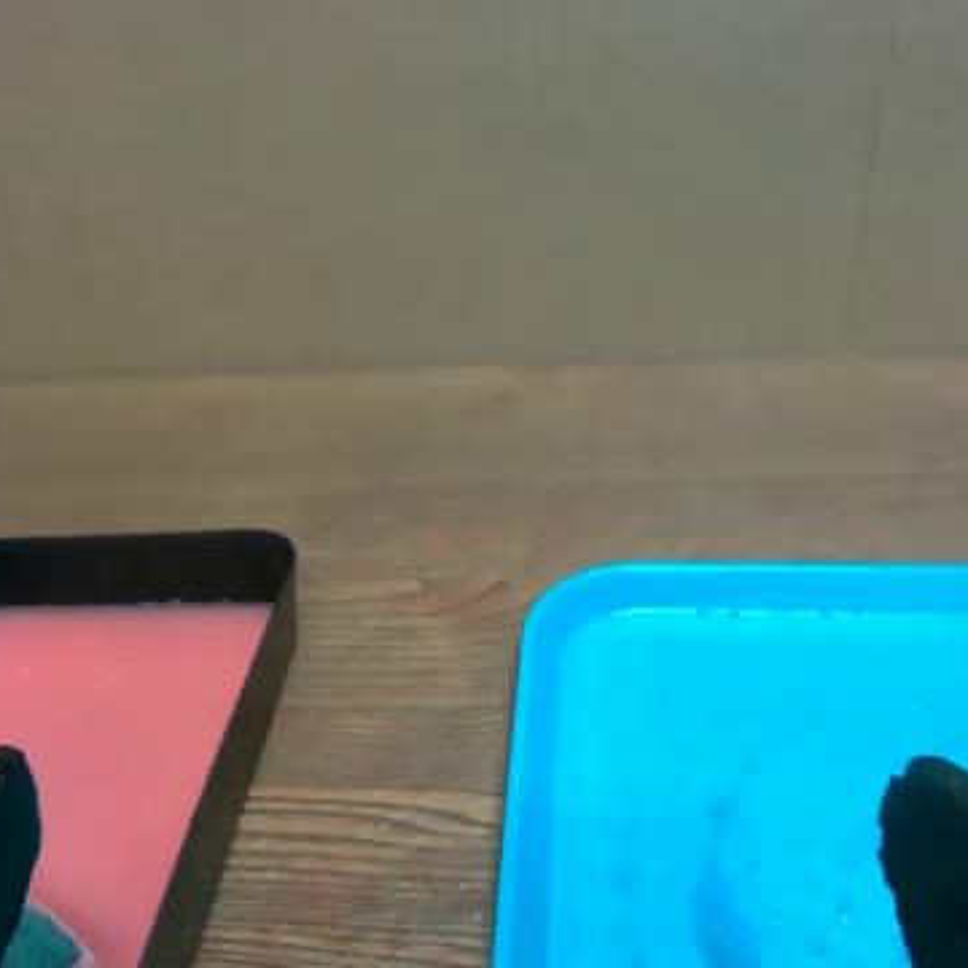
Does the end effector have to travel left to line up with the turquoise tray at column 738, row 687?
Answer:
no
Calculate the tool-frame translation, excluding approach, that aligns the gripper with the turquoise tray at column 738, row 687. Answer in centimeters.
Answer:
right: 10 centimeters, down: 14 centimeters
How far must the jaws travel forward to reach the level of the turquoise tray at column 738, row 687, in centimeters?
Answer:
19 centimeters
